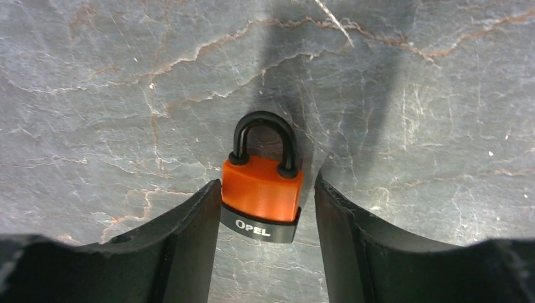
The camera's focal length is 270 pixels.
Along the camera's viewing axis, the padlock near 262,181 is 5.3 inches out.
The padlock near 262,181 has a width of 1.6 inches.
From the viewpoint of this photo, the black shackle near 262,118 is 5.1 inches away.
